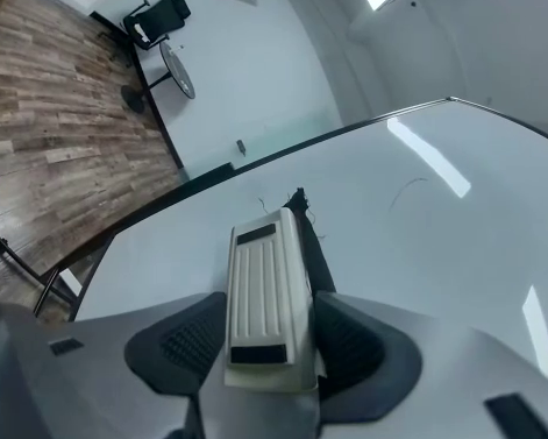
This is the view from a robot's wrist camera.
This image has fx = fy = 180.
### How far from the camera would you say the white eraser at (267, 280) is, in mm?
97 millimeters

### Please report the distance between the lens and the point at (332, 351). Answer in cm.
7.2 centimeters

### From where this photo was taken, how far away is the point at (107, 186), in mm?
1073 millimeters

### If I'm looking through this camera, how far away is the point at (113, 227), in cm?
33.5 centimeters

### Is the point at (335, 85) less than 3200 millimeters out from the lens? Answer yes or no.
Yes

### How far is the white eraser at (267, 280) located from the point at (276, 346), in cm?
3.5 centimeters

